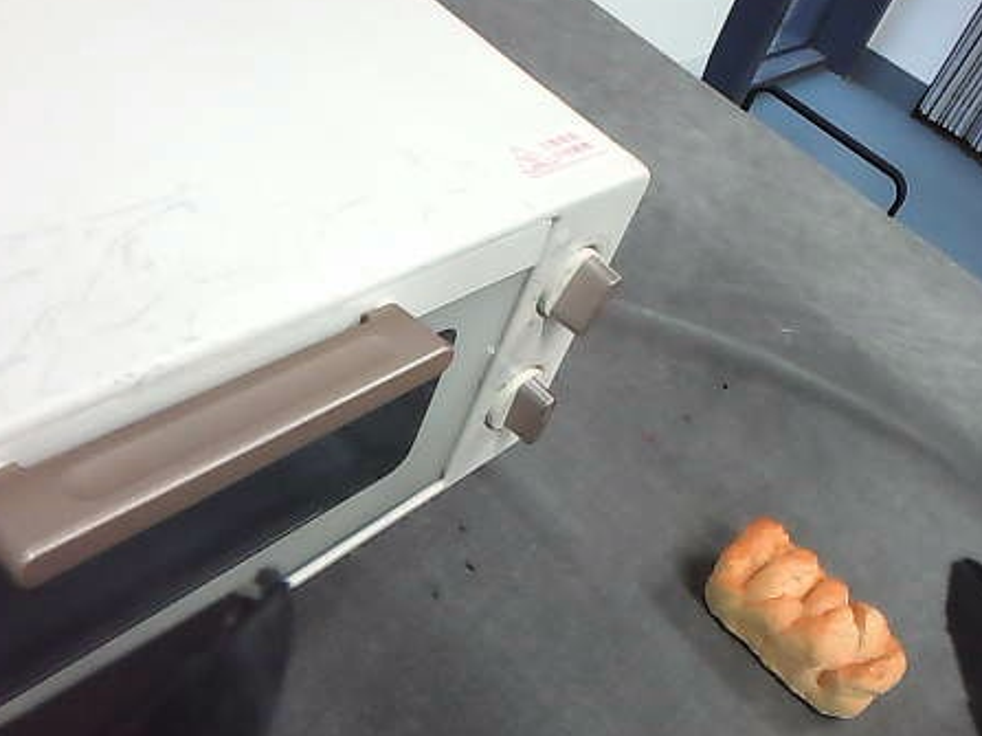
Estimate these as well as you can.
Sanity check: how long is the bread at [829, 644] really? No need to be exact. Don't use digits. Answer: Four inches.
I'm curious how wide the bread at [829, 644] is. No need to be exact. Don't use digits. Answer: Two inches.
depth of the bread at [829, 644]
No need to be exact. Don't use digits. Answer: Nineteen inches.
